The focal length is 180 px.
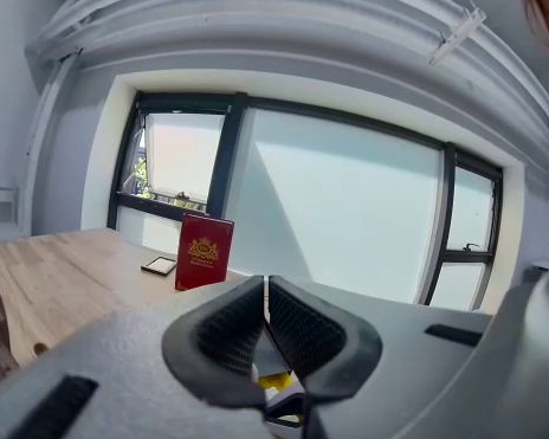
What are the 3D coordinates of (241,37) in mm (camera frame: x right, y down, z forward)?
(-175, -1026, 687)

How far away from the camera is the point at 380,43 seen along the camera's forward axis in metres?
0.570

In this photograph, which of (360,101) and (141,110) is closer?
(360,101)

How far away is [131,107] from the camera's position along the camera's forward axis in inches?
39.22

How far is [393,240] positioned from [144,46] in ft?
7.408

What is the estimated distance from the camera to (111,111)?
2.746ft

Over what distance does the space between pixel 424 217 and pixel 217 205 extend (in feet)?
4.889

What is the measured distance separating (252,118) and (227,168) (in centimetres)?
40.1

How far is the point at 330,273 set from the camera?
1214 mm

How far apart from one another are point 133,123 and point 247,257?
138.0 cm

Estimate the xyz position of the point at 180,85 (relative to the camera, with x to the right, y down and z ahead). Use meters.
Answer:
(-0.658, -0.916, 0.930)

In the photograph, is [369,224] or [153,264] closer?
[153,264]

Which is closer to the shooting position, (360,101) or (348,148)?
(360,101)

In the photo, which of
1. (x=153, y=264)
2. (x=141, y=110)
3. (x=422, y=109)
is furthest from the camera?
(x=141, y=110)

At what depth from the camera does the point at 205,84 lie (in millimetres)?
912

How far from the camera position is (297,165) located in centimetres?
112.6

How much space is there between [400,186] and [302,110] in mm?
875

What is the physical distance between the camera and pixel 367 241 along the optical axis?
46.39 inches

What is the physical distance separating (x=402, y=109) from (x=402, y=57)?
301 millimetres

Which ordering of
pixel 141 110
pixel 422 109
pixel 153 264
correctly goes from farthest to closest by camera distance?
pixel 141 110 → pixel 422 109 → pixel 153 264

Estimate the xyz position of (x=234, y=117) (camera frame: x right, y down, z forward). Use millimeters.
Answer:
(-256, -658, 1020)

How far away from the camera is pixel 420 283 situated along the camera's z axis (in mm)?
1194

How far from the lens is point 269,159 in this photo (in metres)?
1.126
